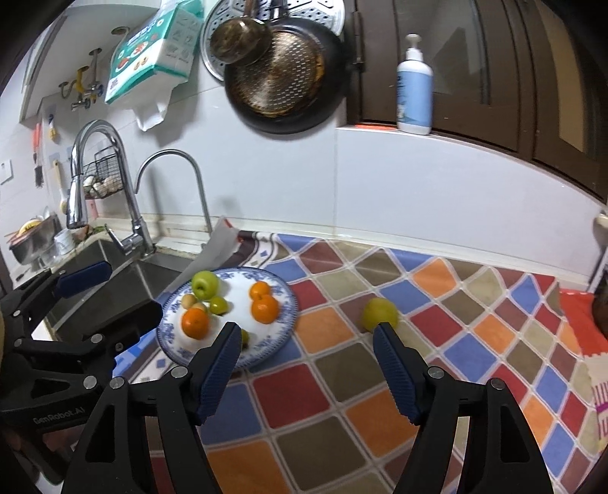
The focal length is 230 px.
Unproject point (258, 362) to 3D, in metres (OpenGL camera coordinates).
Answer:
(-0.059, -0.125, -0.266)

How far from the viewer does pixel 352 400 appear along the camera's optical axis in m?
0.221

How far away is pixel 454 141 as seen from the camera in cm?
30.1

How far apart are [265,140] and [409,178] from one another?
26.8 centimetres

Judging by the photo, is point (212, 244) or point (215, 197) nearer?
point (212, 244)

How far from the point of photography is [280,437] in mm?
186

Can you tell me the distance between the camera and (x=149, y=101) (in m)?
0.330

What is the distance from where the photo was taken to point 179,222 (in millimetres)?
565

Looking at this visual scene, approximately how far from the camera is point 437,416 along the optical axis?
0.166 ft

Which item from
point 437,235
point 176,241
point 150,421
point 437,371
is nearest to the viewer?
point 437,371

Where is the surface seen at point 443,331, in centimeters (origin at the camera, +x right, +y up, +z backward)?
(19.9, -10.2, -29.1)

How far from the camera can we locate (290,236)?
0.455m

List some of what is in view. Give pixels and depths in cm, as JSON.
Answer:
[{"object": "sink", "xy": [125, 281], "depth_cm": 44.9}, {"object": "loose yellow-green round fruit", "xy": [379, 312], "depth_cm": 28.1}, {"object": "chequered mat", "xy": [380, 425], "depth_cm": 19.2}]

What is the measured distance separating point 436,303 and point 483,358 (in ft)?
0.421

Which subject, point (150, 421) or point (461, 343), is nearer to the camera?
point (150, 421)

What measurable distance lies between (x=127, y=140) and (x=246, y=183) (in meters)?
0.469

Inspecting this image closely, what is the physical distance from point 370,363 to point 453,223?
28.8 centimetres

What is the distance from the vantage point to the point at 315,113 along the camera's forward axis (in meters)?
0.321
